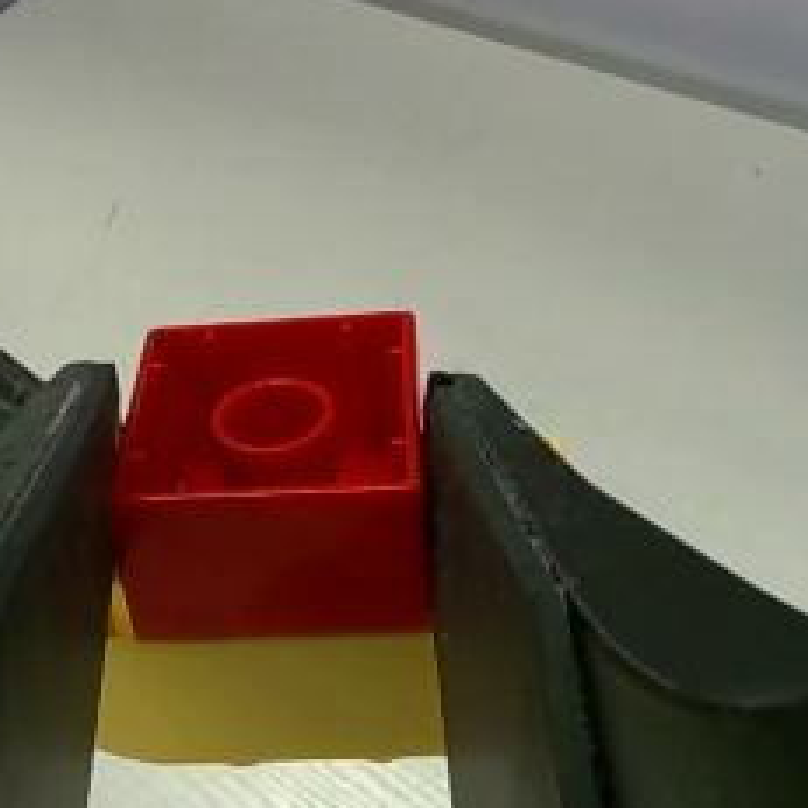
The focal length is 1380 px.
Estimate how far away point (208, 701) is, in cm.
14.9
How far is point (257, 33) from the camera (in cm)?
73.5
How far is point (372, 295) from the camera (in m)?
0.57
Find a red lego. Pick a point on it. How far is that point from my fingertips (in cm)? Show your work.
Where the fingertips would meet: pixel (268, 401), depth ≈ 14.9 cm
Red lego: pixel (267, 473), depth ≈ 13.9 cm
Ahead = object depth - fingertip depth = 13.9 - 14.9 = -1.0 cm
Right of the fingertips ≈ 0.0 cm
Down from the fingertips ≈ 0.6 cm
Straight-line distance = sqrt(ahead^2 + right^2 + down^2) = sqrt((-1.0)^2 + 0.0^2 + 0.6^2) = 1.2 cm
